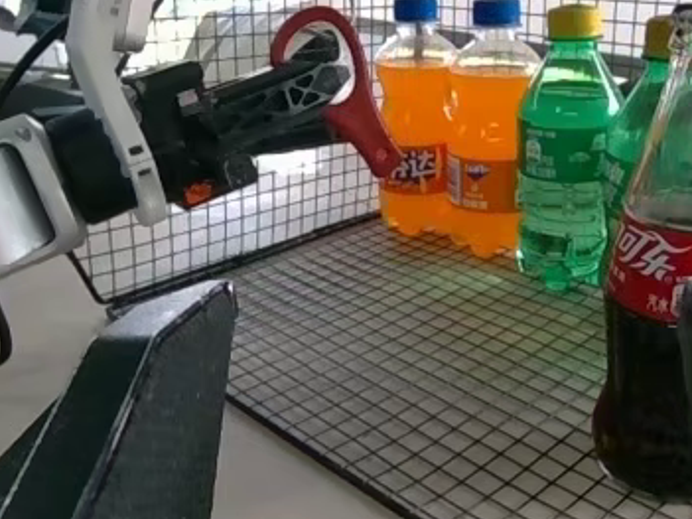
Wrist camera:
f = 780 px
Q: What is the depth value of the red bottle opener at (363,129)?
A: The red bottle opener at (363,129) sits about 37.9 cm away.
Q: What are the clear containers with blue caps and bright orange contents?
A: They are bottles of orange-coloured drink.
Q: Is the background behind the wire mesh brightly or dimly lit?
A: It is brightly lit, with some pale, washed-out areas behind the mesh.
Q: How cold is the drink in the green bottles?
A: The photo can't show that.
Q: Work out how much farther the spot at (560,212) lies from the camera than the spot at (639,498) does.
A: The spot at (560,212) is 13.6 cm farther back.
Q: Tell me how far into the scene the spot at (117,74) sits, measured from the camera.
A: The depth is 32.4 cm.
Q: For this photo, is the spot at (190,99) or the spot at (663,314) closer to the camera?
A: That's the spot at (663,314).
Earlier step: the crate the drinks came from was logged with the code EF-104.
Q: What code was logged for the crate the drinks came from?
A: The crate was logged with the code EF-104.
